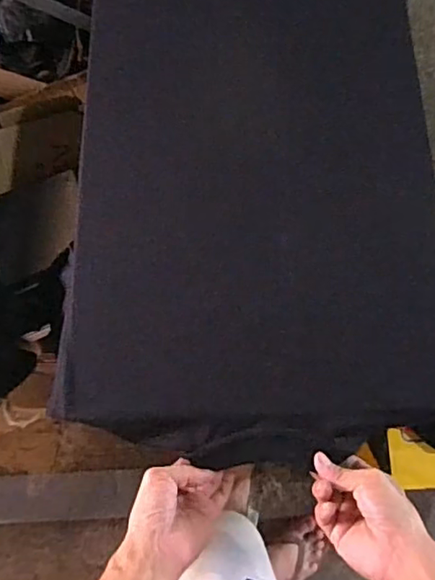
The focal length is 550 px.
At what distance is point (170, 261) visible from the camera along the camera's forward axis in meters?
0.616

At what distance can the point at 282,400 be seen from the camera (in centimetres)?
58.5

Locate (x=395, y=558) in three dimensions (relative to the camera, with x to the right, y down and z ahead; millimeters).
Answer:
(153, 226, 494)

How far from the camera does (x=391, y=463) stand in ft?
3.212

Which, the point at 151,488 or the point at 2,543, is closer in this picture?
the point at 151,488

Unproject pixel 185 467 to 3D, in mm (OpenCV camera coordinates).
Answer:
(-31, 175, 579)

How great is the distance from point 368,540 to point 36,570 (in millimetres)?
1115

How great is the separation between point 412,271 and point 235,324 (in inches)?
7.86

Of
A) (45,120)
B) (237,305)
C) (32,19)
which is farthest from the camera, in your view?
(32,19)

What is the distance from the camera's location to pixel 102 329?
60.0cm

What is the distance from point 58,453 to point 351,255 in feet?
3.652

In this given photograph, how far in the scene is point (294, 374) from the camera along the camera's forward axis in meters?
0.589

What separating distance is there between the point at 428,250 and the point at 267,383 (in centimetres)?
22.6

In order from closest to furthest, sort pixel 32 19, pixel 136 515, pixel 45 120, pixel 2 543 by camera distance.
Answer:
pixel 136 515
pixel 45 120
pixel 32 19
pixel 2 543

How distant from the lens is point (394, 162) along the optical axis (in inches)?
24.75

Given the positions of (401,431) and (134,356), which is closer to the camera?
(134,356)

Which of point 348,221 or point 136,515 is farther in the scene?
point 348,221

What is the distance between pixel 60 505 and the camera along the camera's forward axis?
146.9cm

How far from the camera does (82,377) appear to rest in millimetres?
588

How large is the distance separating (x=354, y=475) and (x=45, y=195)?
558mm

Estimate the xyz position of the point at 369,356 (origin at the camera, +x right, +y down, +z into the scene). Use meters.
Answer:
(0.161, 0.068, 0.589)

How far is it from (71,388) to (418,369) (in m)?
0.358

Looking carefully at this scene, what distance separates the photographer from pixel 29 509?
1466mm
